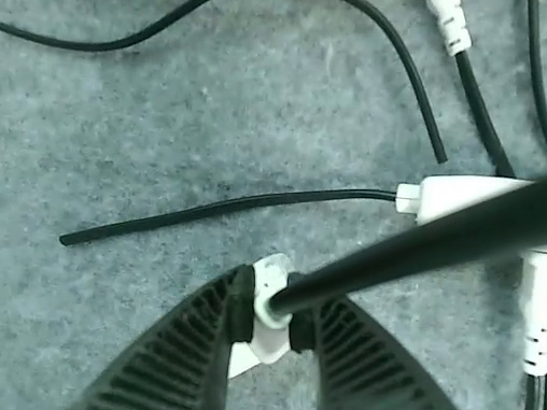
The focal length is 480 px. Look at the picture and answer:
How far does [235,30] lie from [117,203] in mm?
81

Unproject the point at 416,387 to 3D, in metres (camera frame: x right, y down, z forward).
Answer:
(0.025, 0.032, 0.086)

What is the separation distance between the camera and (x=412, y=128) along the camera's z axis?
170 mm

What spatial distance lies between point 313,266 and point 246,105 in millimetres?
65

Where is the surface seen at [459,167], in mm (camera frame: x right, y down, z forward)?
(65, -13, 166)

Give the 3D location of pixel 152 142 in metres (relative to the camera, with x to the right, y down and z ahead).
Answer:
(-0.047, -0.024, 0.192)

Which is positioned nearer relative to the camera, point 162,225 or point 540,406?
point 540,406

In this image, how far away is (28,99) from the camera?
0.669ft

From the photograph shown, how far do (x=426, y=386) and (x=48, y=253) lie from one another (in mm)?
163

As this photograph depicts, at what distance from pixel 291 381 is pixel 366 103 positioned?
0.10 m

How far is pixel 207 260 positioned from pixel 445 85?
0.355ft

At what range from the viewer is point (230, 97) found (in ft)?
0.61

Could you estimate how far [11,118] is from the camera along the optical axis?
205 millimetres

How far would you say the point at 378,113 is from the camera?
173 mm

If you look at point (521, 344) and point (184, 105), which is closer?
point (521, 344)

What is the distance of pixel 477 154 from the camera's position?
16.5cm

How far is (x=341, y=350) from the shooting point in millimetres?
97

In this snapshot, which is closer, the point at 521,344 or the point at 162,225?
the point at 521,344

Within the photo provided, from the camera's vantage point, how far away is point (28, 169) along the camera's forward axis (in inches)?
7.99

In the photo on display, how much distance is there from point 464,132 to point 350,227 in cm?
5.2

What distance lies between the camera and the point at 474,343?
16.4 centimetres
